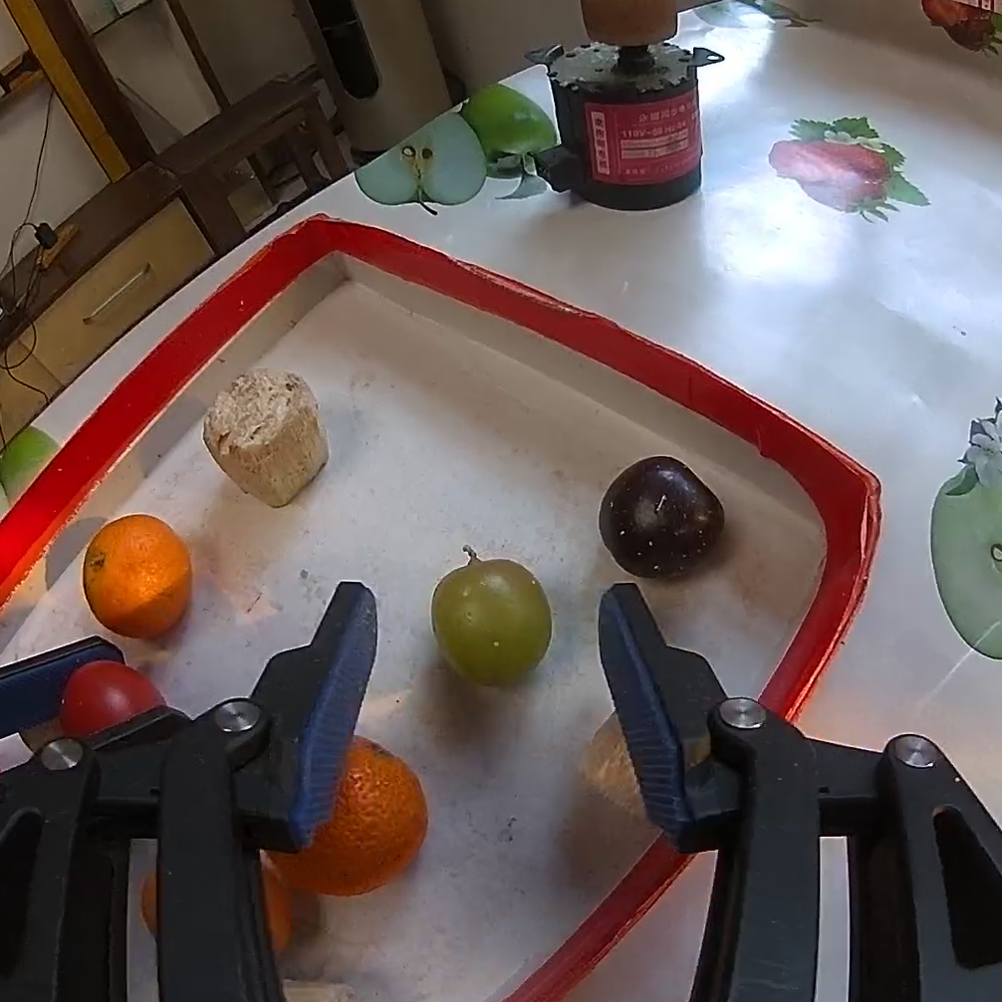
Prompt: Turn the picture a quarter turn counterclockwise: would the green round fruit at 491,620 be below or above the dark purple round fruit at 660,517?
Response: Below.

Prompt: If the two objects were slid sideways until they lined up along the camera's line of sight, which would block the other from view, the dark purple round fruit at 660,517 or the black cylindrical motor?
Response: The dark purple round fruit.

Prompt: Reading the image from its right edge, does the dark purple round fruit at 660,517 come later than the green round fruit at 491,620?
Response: No.

